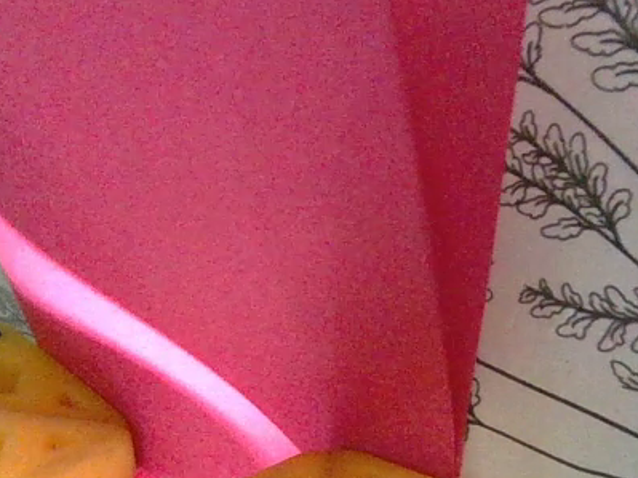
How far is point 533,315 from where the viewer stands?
68 millimetres

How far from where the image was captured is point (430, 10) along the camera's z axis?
0.215ft

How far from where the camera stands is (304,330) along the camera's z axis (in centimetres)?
8.8

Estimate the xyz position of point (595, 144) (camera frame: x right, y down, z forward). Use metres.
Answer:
(0.027, -0.009, 0.060)

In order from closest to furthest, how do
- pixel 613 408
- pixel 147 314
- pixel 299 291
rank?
pixel 613 408, pixel 299 291, pixel 147 314

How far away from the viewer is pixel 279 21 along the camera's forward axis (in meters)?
0.076

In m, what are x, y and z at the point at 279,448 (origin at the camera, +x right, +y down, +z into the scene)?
(-0.006, 0.033, 0.099)

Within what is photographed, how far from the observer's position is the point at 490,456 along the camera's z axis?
0.076m

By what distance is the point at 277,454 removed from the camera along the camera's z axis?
0.327 feet

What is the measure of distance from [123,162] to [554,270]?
6.9cm

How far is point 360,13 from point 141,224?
0.053m

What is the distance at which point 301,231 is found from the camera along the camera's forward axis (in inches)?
3.30

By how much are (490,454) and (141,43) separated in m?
0.073

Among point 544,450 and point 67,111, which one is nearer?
point 544,450

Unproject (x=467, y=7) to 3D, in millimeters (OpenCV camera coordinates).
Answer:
(15, -24, 64)

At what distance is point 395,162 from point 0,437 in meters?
0.086

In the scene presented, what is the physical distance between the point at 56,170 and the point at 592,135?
89 mm

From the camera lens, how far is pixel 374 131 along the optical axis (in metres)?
0.073

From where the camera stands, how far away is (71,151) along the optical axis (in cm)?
10.7

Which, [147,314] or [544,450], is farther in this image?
[147,314]

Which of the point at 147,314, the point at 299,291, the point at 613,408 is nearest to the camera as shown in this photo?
the point at 613,408

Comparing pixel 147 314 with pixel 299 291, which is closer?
pixel 299 291

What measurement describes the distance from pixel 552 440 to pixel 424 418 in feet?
0.054
